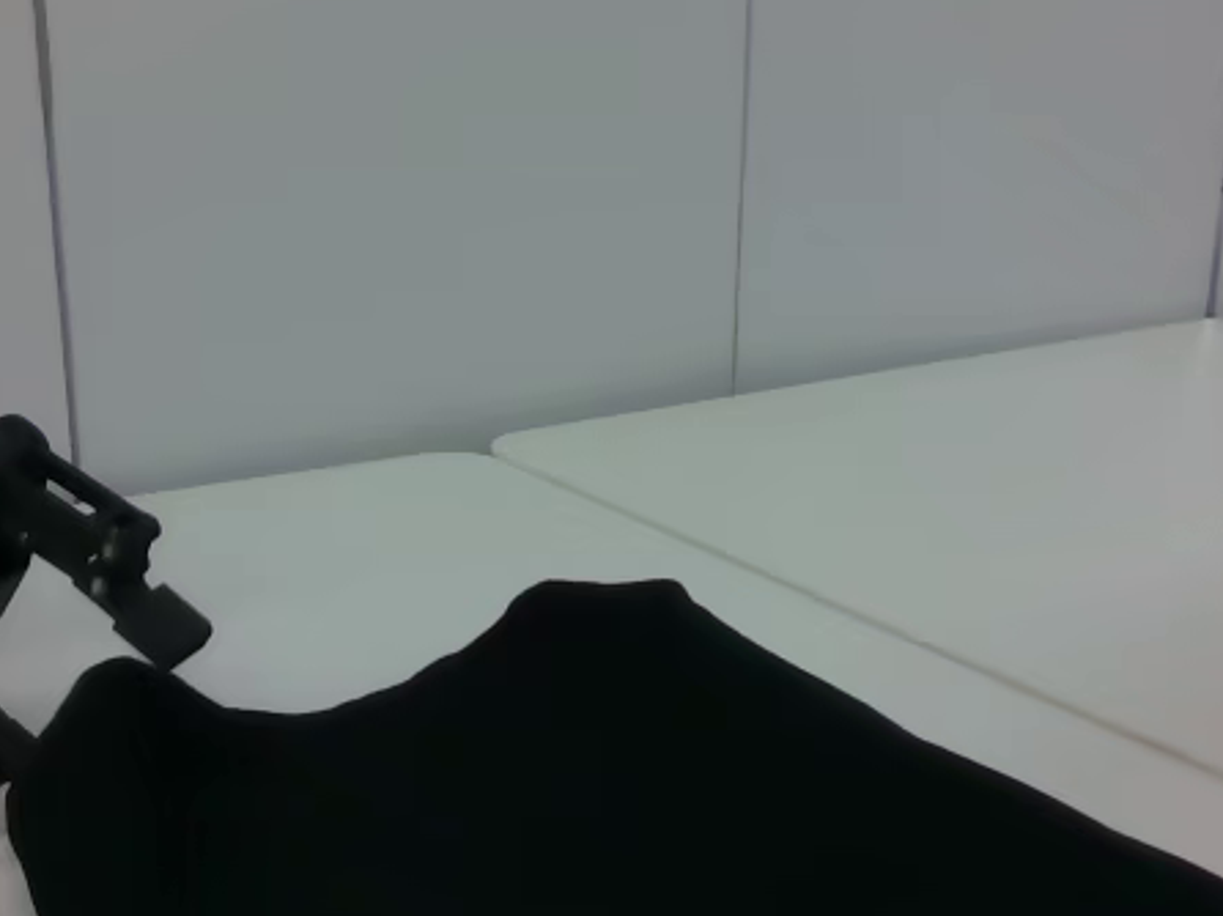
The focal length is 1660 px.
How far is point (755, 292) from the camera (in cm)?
95.3
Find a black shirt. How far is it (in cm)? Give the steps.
Location: (684, 865)
Edge pixels: (9, 830), (1109, 830)
Span in the image = 1109 - 9 = 1100 px
True span ~ 29.7 cm
Distance = focal length * true span / span in the image = 1660 * 29.7 / 1100 = 44.8 cm
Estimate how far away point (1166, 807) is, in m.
0.472
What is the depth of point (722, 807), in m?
0.467
